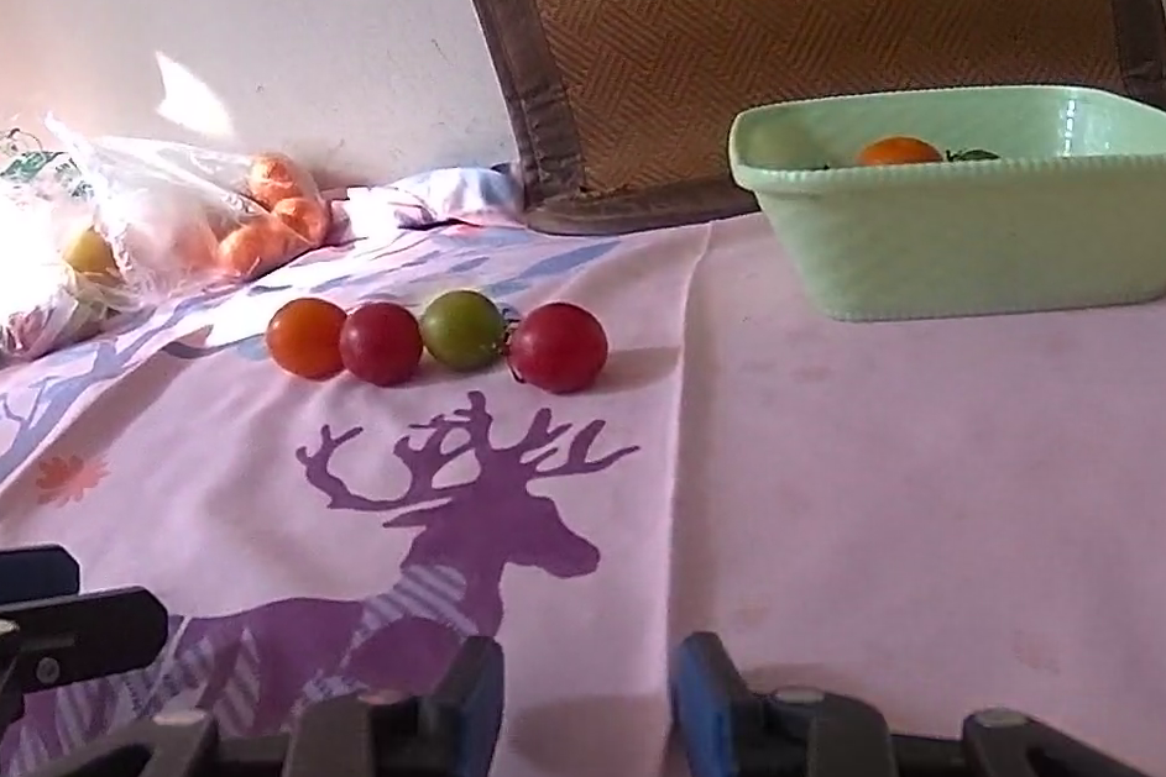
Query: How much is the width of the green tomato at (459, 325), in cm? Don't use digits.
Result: Three centimetres
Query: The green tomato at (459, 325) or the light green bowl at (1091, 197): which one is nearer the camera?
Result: The light green bowl
